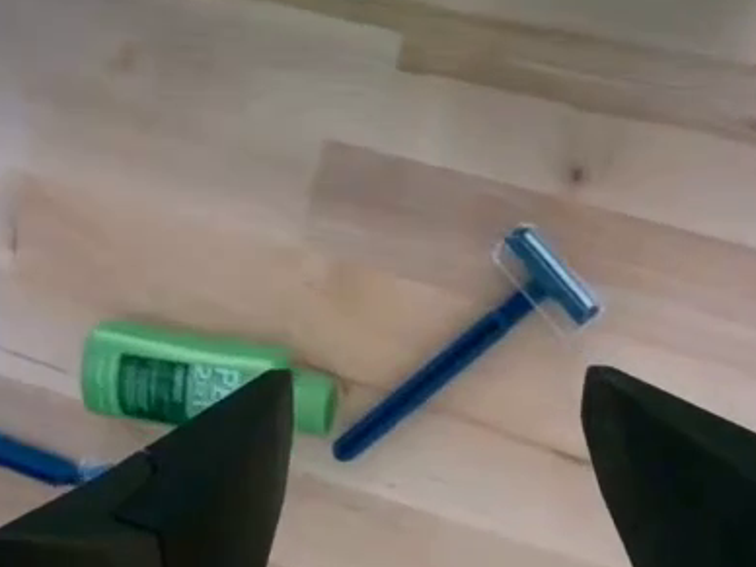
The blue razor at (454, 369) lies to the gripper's right.
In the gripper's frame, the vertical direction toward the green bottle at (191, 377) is down.
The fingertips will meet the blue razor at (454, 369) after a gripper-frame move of 0.013 m to the right, 0.054 m down and 0.119 m forward.
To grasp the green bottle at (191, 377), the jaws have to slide left.
